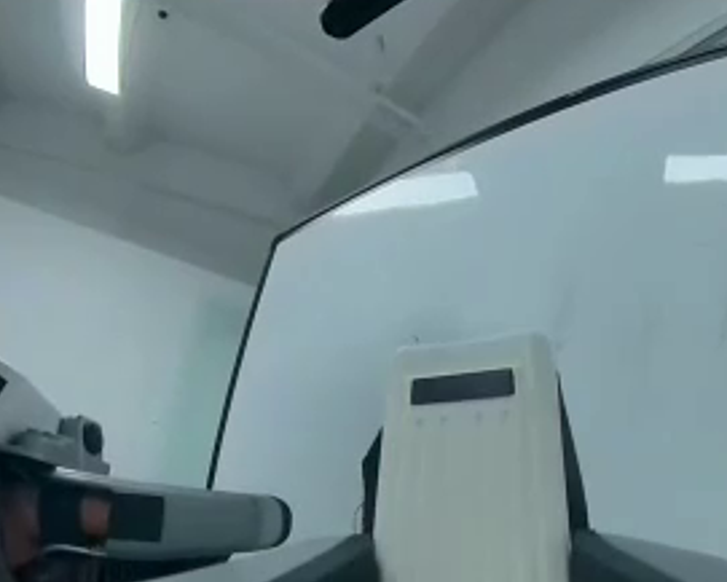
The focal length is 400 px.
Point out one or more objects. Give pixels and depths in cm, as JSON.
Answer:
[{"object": "eraser", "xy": [470, 521], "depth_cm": 8.6}]

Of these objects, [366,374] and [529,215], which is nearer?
[529,215]

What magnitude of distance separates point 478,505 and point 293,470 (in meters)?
0.42

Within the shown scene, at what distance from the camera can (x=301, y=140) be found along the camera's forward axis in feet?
9.35

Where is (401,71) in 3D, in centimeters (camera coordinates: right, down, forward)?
(16.8, -125.1, 221.6)

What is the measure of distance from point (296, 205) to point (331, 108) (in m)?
0.92

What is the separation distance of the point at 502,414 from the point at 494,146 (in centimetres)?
41.0

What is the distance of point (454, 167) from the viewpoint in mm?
475

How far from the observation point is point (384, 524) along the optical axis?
0.312 ft

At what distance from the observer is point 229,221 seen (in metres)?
3.00

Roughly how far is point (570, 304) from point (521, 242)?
0.09 meters

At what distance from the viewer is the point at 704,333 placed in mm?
197

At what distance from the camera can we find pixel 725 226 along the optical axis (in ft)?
0.69

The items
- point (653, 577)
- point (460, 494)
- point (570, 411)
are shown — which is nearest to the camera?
point (653, 577)

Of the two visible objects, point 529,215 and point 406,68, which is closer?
point 529,215

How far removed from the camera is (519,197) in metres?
0.37

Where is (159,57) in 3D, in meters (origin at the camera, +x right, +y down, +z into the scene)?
(-1.322, -1.461, 2.422)

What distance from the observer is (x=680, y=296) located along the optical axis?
0.720ft
